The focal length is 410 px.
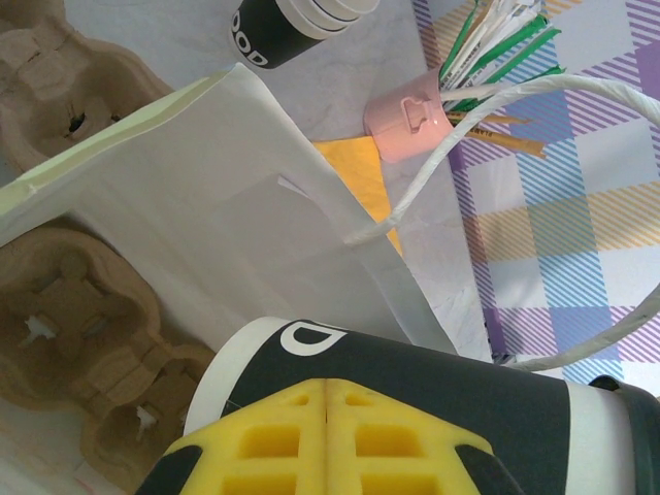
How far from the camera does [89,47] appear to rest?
0.25 meters

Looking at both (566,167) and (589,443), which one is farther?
(566,167)

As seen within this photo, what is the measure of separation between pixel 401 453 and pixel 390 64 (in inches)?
23.98

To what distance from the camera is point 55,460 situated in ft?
0.90

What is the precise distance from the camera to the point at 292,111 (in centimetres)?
45.9

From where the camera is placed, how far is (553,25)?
0.58m

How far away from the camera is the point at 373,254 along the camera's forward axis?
140 mm

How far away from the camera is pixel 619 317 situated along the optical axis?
1.994ft

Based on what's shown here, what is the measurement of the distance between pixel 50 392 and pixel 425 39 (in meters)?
0.76

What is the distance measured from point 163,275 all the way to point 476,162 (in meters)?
0.61

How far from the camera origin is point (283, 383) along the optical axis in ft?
0.34

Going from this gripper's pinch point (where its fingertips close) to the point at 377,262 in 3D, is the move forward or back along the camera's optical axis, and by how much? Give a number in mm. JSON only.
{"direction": "forward", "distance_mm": 48}

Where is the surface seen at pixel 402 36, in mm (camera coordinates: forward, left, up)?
(623, -122, 329)

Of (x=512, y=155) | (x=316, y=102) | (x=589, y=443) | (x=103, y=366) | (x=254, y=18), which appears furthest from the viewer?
(x=512, y=155)

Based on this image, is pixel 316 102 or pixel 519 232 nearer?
pixel 316 102

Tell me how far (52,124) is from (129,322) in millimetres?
137

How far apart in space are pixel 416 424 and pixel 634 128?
65.6 cm

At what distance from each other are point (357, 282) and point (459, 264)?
54.3 cm

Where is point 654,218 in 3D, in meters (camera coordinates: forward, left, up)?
(0.553, -0.456, 0.042)

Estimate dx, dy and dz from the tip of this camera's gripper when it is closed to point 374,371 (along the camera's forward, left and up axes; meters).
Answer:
(0.010, -0.012, 0.004)

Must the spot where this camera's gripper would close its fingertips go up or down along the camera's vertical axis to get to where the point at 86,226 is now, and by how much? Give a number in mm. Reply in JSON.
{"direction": "up", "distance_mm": 49}

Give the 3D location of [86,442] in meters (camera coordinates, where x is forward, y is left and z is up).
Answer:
(0.268, 0.159, -0.130)

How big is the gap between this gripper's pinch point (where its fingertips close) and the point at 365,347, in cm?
2.4

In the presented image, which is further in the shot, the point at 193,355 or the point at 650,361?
the point at 650,361

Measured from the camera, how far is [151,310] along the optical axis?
0.882 ft

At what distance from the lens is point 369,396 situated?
8.0cm

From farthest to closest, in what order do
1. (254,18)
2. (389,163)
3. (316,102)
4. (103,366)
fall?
(389,163)
(316,102)
(254,18)
(103,366)
